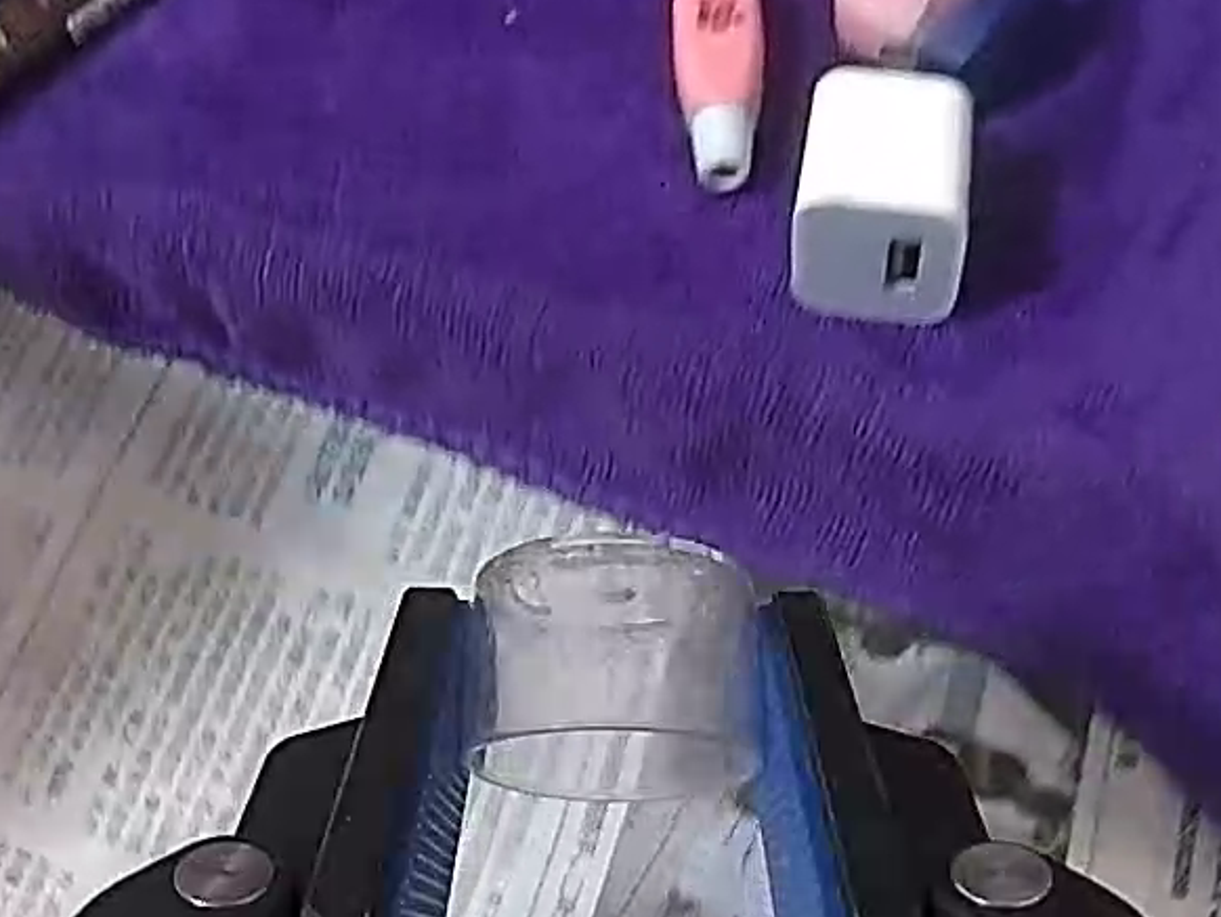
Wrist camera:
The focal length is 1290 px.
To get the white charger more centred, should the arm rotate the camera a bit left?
no
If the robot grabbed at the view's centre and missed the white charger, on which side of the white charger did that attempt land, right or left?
left
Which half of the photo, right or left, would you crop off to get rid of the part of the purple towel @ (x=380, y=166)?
left
